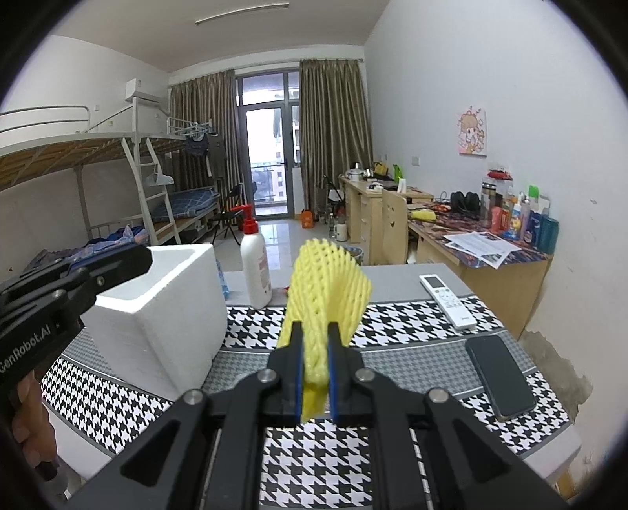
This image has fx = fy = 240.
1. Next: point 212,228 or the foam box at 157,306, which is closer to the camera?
foam box at 157,306
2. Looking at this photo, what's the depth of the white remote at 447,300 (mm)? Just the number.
417
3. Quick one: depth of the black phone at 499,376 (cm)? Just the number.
24.2
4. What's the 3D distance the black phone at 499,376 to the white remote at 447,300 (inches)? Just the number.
7.8
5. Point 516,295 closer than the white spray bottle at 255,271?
no
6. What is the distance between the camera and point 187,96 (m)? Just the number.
2.879
